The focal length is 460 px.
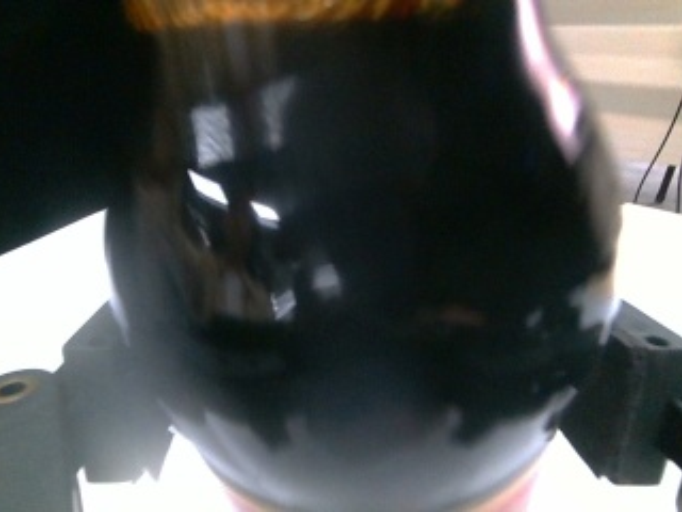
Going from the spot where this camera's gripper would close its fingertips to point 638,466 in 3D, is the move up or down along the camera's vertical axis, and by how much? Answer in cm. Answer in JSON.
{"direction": "down", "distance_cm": 2.6}

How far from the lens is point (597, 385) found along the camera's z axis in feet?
0.252

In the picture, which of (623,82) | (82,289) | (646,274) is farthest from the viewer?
(623,82)

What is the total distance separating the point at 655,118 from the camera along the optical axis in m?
1.167

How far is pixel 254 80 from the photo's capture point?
52 millimetres

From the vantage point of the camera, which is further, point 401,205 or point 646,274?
point 646,274

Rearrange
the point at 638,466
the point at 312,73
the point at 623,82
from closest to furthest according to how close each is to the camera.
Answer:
1. the point at 312,73
2. the point at 638,466
3. the point at 623,82

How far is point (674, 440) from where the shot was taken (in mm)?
68

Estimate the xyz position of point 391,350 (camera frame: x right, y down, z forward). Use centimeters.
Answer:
(0.6, 1.2, 5.8)

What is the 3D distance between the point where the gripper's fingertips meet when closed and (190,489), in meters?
0.143

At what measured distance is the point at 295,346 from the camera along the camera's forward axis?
5.7cm

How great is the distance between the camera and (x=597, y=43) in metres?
1.164

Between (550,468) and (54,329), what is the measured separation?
0.295m

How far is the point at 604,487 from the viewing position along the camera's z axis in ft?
0.601

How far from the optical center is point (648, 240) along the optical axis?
0.334 meters

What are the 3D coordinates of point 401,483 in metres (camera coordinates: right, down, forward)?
(0.009, 0.033, 0.067)

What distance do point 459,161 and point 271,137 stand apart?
0.070 feet

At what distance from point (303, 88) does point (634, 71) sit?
136.7cm

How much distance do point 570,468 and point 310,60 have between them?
199mm

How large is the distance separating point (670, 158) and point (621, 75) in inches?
9.40

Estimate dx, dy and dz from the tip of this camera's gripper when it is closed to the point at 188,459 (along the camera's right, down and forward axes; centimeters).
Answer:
(-7.1, 8.8, 9.7)

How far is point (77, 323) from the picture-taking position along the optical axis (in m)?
0.296

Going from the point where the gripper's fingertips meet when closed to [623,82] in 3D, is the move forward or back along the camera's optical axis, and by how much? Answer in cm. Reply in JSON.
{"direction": "forward", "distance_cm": 106.0}

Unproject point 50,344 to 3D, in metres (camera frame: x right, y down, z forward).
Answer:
(-0.185, 0.056, 0.281)

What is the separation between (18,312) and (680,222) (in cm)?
47.7

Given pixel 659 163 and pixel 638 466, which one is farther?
pixel 659 163

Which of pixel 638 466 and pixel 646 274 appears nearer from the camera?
pixel 638 466
